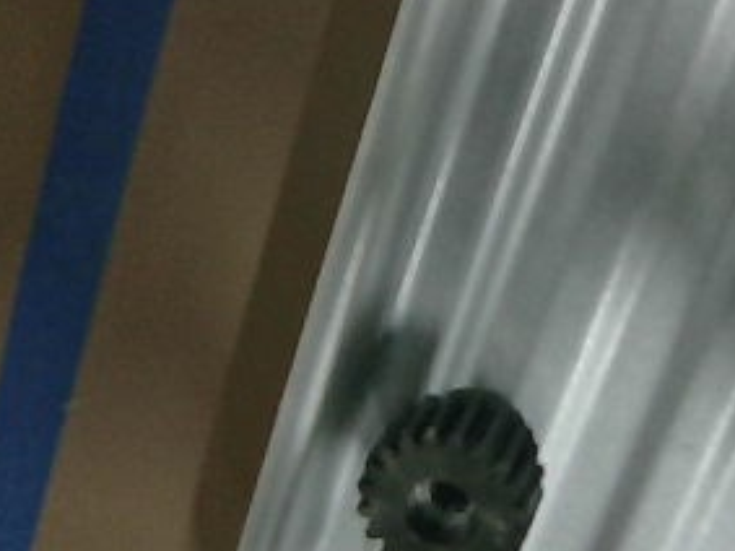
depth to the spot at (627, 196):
14 centimetres
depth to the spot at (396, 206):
14 centimetres
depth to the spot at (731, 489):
15 centimetres
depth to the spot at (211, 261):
15 centimetres
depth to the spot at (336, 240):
15 centimetres
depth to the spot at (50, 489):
17 centimetres
